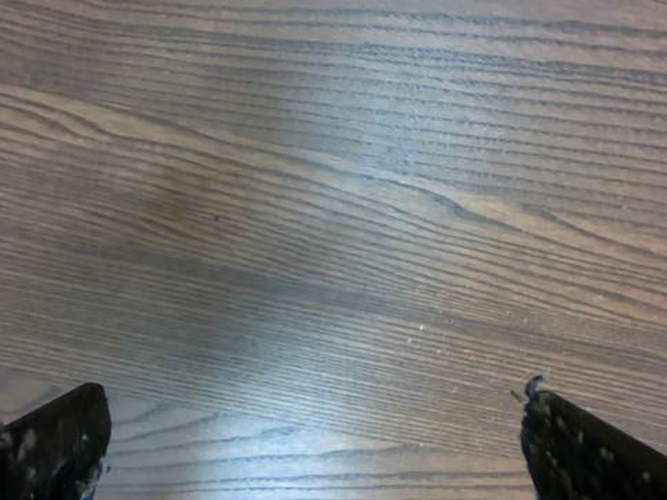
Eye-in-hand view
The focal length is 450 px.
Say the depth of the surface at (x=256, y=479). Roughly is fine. 0.28 m
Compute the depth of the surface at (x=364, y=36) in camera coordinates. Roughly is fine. 0.24 m
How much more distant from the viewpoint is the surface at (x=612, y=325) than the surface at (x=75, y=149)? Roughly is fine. 0.05 m
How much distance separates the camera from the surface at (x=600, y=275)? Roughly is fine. 0.28 m
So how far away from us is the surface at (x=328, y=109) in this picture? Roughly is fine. 0.24 m
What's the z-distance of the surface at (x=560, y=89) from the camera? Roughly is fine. 0.25 m
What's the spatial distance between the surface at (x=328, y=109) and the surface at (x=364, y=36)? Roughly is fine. 0.04 m
